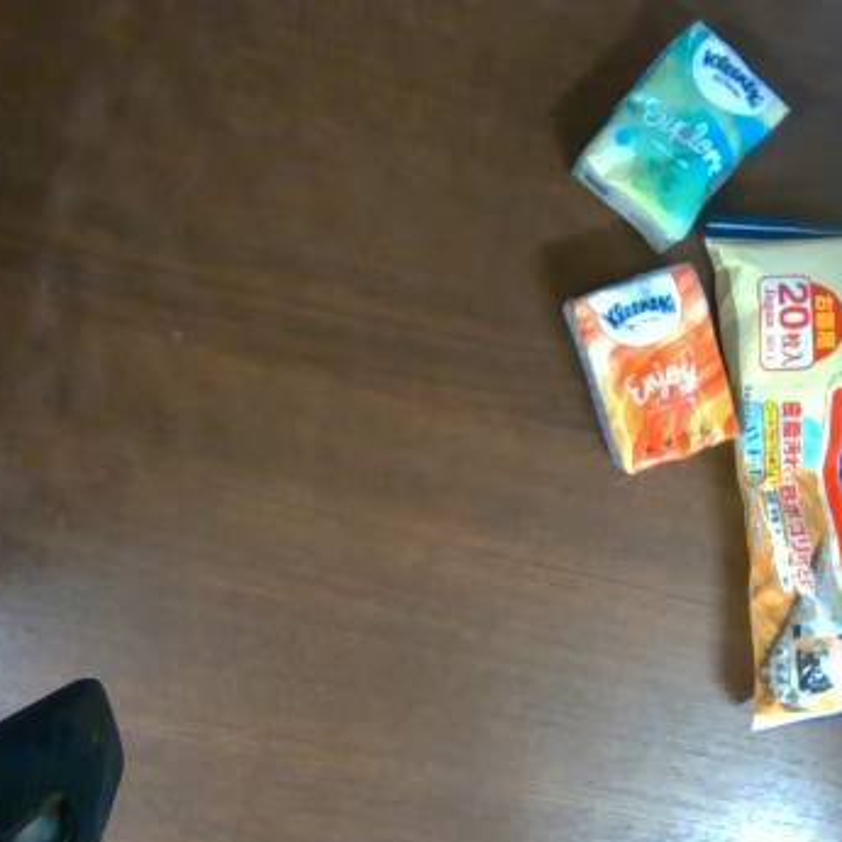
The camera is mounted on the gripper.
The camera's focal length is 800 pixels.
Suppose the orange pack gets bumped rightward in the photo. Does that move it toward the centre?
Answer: no
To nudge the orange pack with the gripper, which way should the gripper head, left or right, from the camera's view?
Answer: right
